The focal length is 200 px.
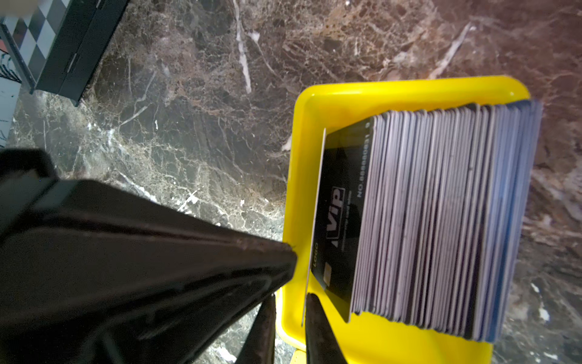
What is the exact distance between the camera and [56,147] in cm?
27.2

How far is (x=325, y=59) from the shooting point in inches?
5.71

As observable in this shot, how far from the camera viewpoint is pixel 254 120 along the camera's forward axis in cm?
16.6

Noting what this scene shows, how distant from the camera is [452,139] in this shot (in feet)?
0.268

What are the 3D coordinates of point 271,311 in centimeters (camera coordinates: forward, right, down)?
(7.8, -0.7, 4.4)

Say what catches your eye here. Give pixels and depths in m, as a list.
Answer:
- tray (393, 91): 0.095 m
- credit cards (425, 205): 0.084 m

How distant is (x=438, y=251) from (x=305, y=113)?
8.5 centimetres

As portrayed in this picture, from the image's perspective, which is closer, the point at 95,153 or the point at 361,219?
the point at 361,219

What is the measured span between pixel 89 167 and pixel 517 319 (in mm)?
401

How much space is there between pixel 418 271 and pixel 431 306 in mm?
14

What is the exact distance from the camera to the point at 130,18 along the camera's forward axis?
218mm

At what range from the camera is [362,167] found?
0.095m

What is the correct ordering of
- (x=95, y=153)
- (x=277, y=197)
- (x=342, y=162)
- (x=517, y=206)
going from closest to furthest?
1. (x=517, y=206)
2. (x=342, y=162)
3. (x=277, y=197)
4. (x=95, y=153)

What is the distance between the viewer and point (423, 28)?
12.4 centimetres

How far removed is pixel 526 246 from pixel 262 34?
0.213 m

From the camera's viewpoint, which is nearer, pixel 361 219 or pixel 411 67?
pixel 361 219

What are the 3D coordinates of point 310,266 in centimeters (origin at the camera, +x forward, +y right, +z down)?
(13.4, 1.4, 4.7)

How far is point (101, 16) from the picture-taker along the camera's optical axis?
21.3 cm
